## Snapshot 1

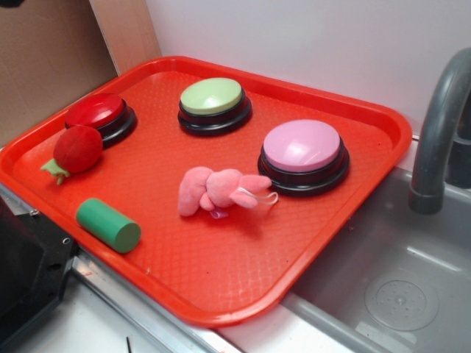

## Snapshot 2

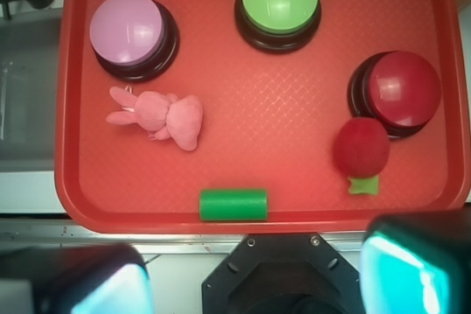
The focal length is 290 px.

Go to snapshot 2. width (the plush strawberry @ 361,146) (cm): 4.7
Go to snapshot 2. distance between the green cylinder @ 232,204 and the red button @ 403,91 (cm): 18.2
